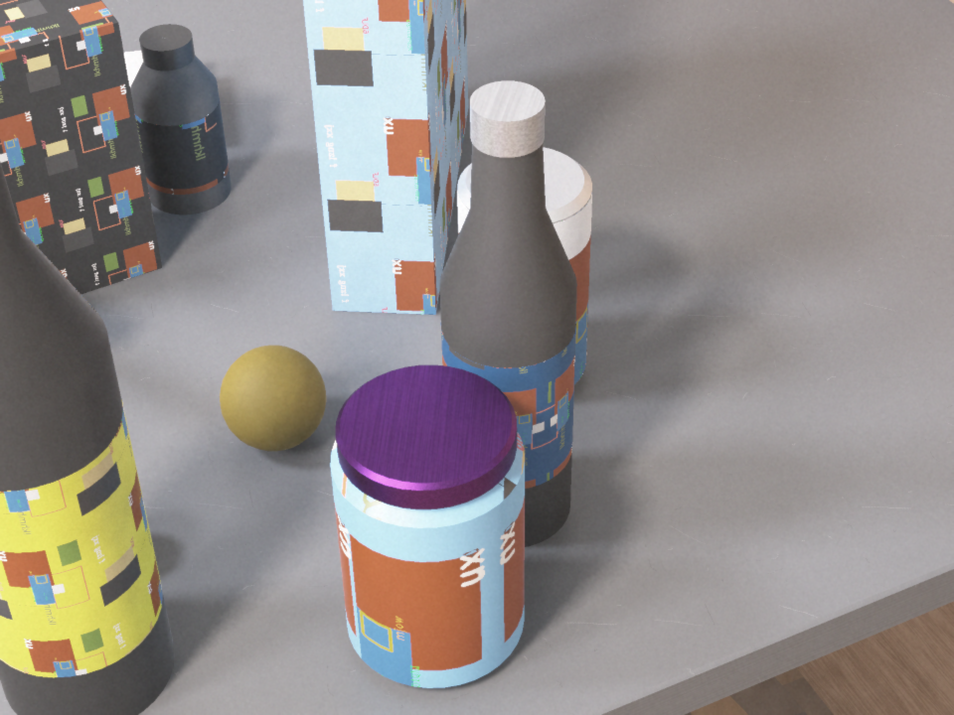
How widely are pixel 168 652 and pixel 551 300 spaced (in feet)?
0.753

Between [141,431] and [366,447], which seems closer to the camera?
[366,447]

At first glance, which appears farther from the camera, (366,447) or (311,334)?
(311,334)

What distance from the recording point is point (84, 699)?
2.303 ft

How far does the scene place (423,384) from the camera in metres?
0.692

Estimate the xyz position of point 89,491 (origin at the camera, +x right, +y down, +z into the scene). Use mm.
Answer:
(-148, 51, 635)

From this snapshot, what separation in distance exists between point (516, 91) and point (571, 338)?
119 mm

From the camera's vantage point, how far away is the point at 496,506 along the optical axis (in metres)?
0.667

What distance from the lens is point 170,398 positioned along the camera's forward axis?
0.878 metres

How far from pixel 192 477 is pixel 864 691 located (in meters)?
0.967

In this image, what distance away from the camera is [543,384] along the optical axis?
730 mm

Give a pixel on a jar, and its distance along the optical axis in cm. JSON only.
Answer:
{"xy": [430, 524], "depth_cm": 65.9}

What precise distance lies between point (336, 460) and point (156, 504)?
17.1 centimetres

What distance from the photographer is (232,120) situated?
3.538 ft

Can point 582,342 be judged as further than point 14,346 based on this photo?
Yes

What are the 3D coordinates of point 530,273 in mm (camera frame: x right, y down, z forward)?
(22, -35, 696)

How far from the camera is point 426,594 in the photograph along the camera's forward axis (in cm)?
68.5

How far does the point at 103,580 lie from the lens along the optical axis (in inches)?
26.21
